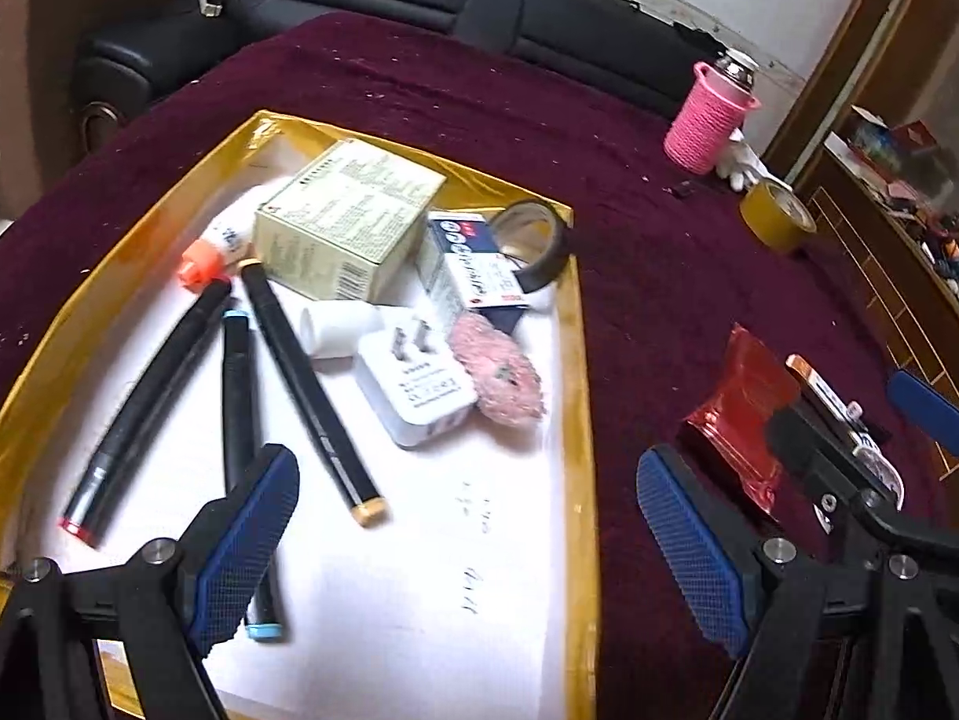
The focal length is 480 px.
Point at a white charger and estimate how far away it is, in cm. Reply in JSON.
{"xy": [421, 392], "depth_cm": 20.0}
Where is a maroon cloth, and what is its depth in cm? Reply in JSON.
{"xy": [674, 272], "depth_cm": 39.5}
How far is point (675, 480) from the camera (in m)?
0.094
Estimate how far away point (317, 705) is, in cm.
12.1
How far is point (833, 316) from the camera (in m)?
0.483
